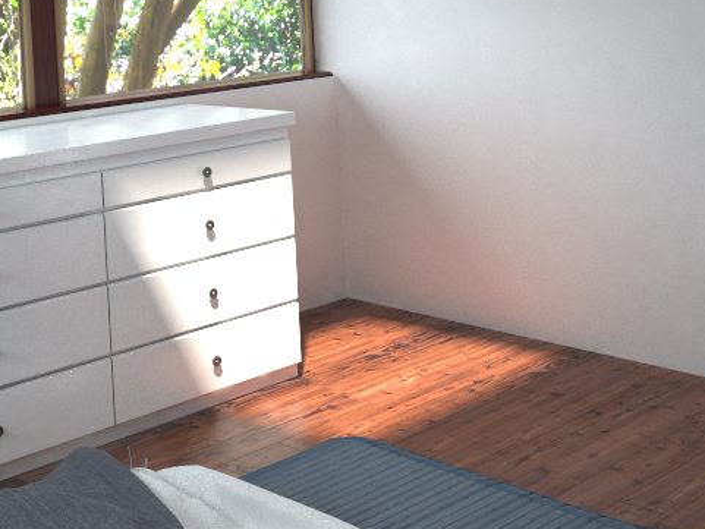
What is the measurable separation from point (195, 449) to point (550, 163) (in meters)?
1.59

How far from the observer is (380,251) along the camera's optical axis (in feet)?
17.0

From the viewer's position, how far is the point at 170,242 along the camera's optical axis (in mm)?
3912

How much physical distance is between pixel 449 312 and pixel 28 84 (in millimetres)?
1802

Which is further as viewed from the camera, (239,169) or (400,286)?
(400,286)

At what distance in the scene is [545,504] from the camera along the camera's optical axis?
2.66 metres

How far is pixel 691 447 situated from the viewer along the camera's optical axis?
12.3 feet

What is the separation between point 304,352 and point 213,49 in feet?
3.86

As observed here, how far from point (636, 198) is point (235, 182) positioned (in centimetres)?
132

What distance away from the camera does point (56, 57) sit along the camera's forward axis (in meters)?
4.33

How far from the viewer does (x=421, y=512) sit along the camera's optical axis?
8.68 ft

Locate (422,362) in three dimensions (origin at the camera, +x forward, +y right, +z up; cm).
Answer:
(452, 23, -32)

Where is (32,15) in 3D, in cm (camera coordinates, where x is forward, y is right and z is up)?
(424, -109, 83)

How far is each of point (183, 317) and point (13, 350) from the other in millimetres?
591

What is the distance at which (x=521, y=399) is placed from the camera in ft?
13.6

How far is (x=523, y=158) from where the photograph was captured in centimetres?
460

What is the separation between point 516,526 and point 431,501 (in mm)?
191

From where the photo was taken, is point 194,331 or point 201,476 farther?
point 194,331

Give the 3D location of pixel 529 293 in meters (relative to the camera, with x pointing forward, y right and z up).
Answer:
(4.71, 0.63, -0.09)

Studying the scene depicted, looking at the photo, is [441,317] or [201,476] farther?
[441,317]

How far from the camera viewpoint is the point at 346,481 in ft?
9.17

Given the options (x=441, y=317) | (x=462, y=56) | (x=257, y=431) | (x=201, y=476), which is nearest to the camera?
(x=201, y=476)

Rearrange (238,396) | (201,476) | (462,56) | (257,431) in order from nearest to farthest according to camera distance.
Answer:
(201,476), (257,431), (238,396), (462,56)
